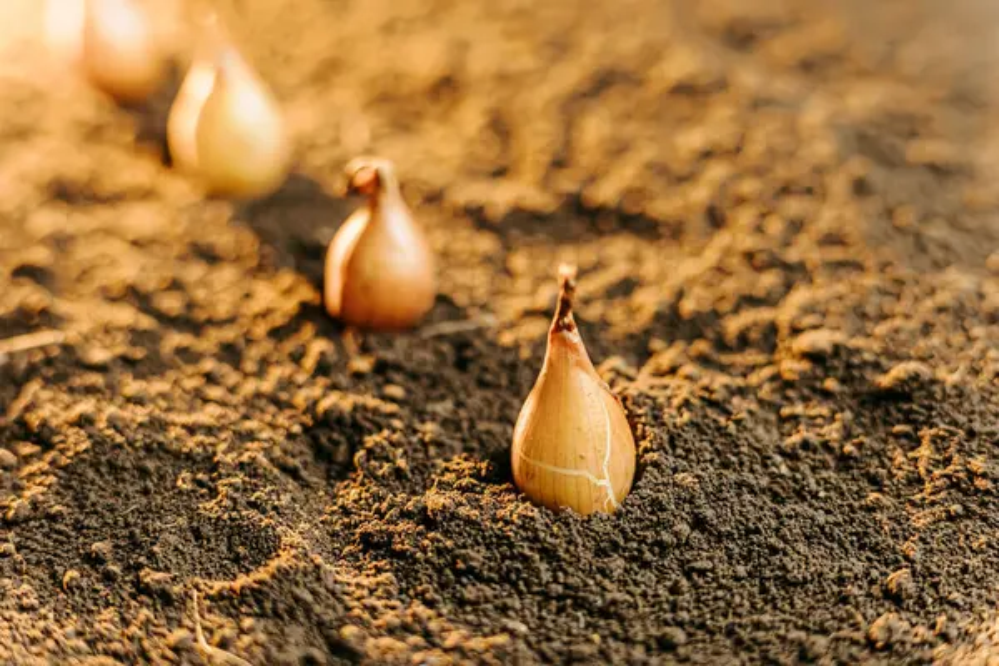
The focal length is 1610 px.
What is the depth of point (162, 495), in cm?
26.8
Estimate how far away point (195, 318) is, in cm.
31.2
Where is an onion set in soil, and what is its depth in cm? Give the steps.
Location: (571, 425)
Edge pixels: (560, 268), (581, 513)
Apparent span = sqrt((581 - 560)^2 + (513 - 268)^2) = 246 px
Actual span ≈ 3.9 cm
Distance from the camera = focal length * actual span / apparent span = 1610 * 3.9 / 246 = 25.5 cm
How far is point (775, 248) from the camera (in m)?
0.326
